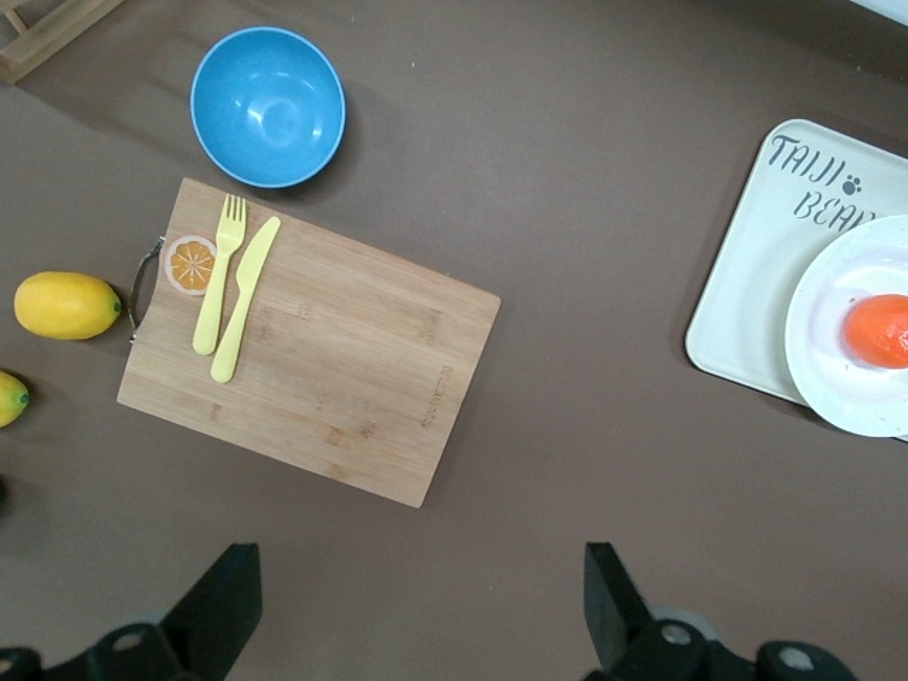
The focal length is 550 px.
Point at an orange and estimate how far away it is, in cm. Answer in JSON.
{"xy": [874, 329], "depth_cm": 52.8}
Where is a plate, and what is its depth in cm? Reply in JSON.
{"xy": [859, 396], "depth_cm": 58.4}
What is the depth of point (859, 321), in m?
0.54
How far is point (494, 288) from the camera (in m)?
0.56
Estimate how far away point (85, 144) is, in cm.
53.0
